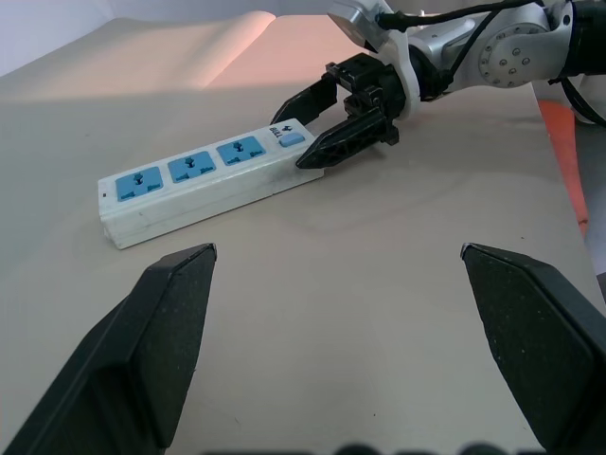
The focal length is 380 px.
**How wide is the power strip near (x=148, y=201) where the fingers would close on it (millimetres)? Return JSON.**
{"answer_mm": 58}

